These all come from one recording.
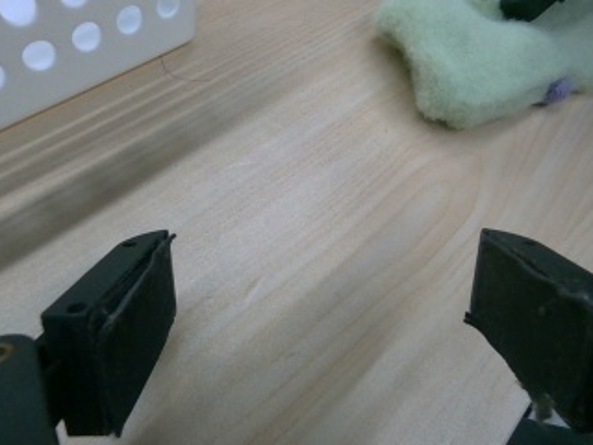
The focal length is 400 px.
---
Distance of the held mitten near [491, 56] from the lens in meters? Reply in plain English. From the lens, the held mitten near [491, 56] is about 0.160 metres away.
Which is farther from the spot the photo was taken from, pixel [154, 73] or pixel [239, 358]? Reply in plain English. Of pixel [154, 73] and pixel [239, 358], the one with the larger depth is pixel [154, 73].
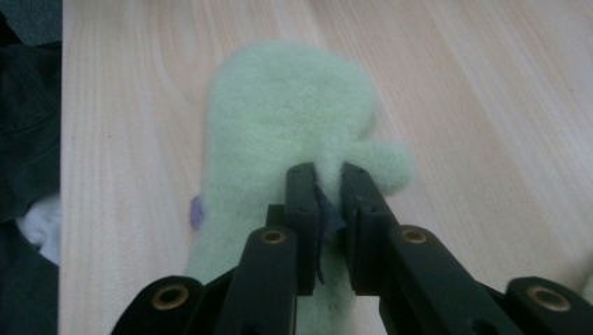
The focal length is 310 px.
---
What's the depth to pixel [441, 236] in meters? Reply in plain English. From where the picture was taken, pixel [441, 236] is about 0.120 metres away.
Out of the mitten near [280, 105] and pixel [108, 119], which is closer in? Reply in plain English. Checking the mitten near [280, 105] against pixel [108, 119], the one with less depth is the mitten near [280, 105].
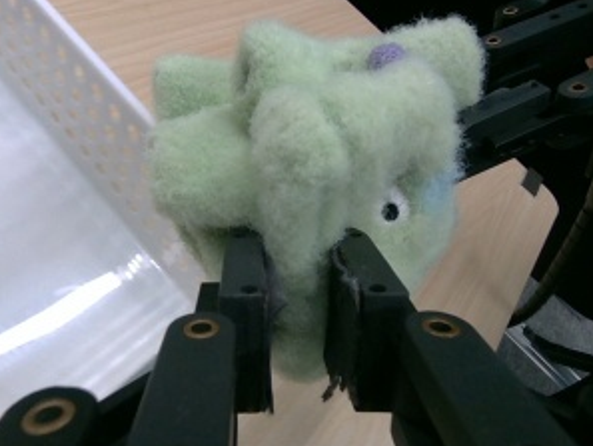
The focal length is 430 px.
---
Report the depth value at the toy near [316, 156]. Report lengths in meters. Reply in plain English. From where the picture was taken, the toy near [316, 156] is about 0.079 metres away.
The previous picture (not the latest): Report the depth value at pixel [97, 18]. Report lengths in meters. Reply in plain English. The depth at pixel [97, 18] is 0.161 metres.
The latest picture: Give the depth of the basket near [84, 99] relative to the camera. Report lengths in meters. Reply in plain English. The estimated depth of the basket near [84, 99] from the camera is 0.223 metres.
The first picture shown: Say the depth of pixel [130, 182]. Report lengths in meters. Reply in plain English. Pixel [130, 182] is at a depth of 0.126 metres.
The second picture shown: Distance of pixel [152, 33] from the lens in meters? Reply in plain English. The distance between the camera and pixel [152, 33] comes out to 0.157 metres.
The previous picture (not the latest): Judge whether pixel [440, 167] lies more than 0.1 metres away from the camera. yes
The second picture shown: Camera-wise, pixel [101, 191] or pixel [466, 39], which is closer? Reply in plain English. In the depth comparison of pixel [101, 191] and pixel [466, 39], the closer one is pixel [101, 191].
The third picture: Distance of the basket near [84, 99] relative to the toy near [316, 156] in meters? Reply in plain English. A straight line from the toy near [316, 156] to the basket near [84, 99] would be 0.193 metres long.
